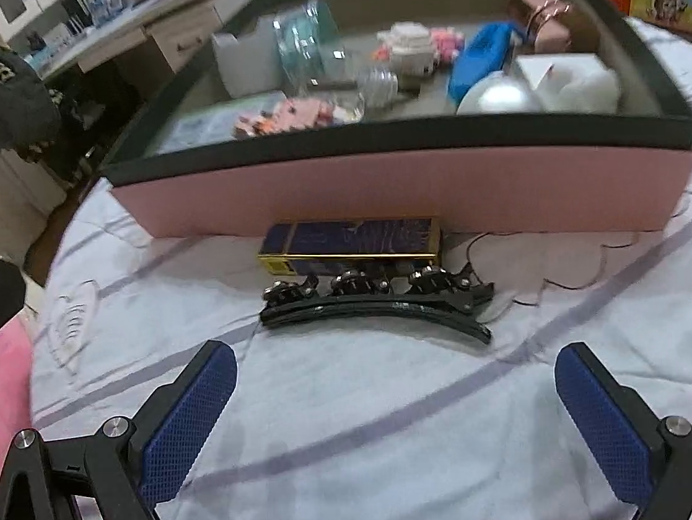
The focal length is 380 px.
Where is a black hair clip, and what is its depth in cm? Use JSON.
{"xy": [439, 295], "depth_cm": 13.6}
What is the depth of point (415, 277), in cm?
14.0
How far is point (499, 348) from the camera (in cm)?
12.7
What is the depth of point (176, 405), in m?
0.072
